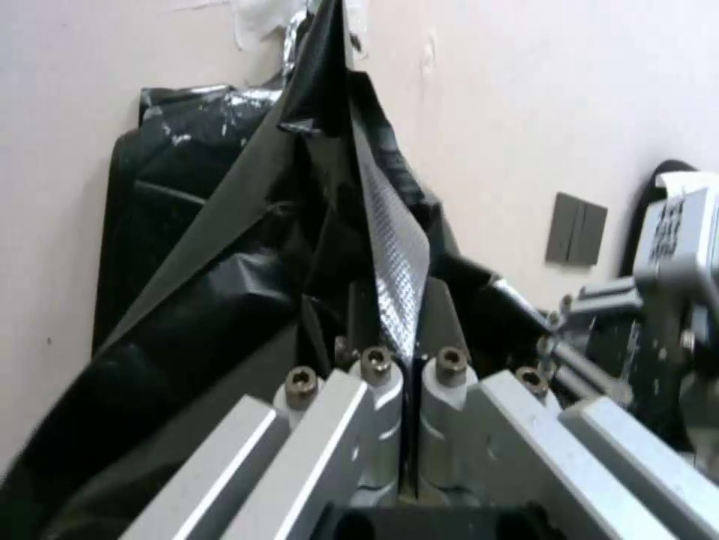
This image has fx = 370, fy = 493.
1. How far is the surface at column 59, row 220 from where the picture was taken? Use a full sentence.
In this image, the depth of the surface at column 59, row 220 is roughly 25.7 cm.
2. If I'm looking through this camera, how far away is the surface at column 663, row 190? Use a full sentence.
In this image, the depth of the surface at column 663, row 190 is roughly 72.0 cm.
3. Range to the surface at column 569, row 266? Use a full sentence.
The photo places the surface at column 569, row 266 at a depth of 64.0 cm.
